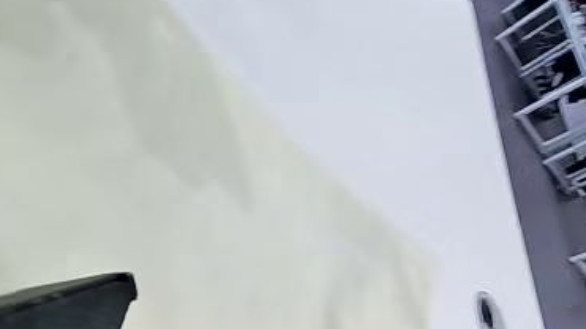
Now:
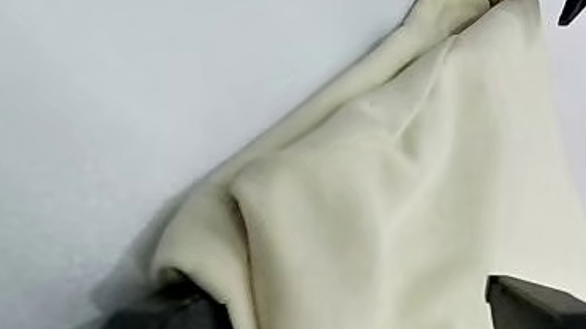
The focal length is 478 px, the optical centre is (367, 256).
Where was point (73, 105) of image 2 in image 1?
out of view
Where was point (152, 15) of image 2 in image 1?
out of view
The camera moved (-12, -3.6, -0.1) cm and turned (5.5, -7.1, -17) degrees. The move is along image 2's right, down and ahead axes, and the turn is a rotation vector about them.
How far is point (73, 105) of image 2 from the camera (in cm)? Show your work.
Match in image 1: out of view, so can't triangulate
Depth by eye ≈ 8.0 cm
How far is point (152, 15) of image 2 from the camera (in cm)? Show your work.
Match in image 1: out of view, so can't triangulate
Depth by eye ≈ 9.4 cm
